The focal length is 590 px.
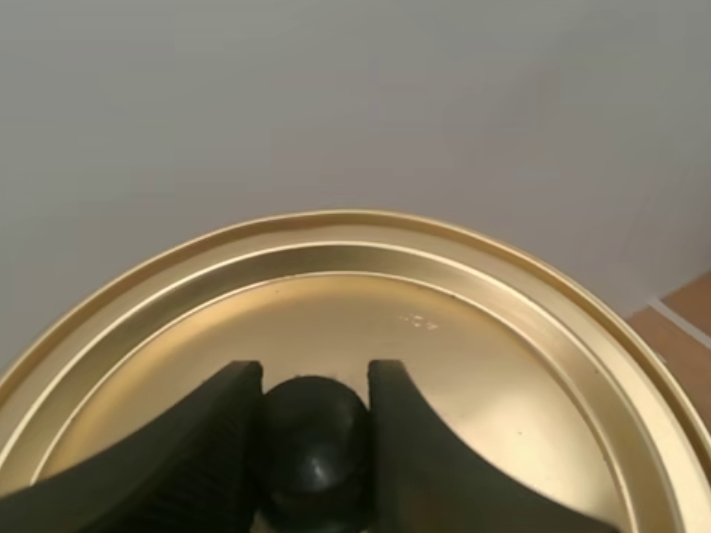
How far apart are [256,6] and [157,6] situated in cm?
4.3

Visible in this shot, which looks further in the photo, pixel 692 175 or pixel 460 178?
pixel 692 175

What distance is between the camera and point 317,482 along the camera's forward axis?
10.3cm

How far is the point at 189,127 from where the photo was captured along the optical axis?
279mm

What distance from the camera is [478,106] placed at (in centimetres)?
35.1

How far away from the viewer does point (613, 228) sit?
19.35 inches

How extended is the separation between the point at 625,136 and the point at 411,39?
0.22 metres

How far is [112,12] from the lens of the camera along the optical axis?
235mm

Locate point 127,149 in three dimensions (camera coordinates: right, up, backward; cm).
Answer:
(-10.5, 5.4, -27.2)

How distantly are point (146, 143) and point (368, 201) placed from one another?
0.13m

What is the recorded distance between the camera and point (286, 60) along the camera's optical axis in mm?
281

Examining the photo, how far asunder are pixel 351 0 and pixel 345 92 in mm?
47

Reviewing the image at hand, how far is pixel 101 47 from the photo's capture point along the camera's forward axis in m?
0.24

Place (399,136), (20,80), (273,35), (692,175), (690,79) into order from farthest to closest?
(692,175) > (690,79) > (399,136) > (273,35) > (20,80)

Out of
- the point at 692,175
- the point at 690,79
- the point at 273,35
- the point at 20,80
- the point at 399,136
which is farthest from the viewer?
the point at 692,175

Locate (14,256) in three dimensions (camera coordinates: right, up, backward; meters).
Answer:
(-0.159, 0.005, -0.278)

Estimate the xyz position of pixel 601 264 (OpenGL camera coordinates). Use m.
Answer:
(0.220, 0.002, -0.514)

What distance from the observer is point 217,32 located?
0.26m

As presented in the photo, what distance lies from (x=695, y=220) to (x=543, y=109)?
0.27 metres

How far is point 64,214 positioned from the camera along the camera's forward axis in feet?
0.91

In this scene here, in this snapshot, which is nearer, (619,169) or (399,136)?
(399,136)

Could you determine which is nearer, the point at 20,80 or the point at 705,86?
the point at 20,80

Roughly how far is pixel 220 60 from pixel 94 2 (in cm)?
5.6
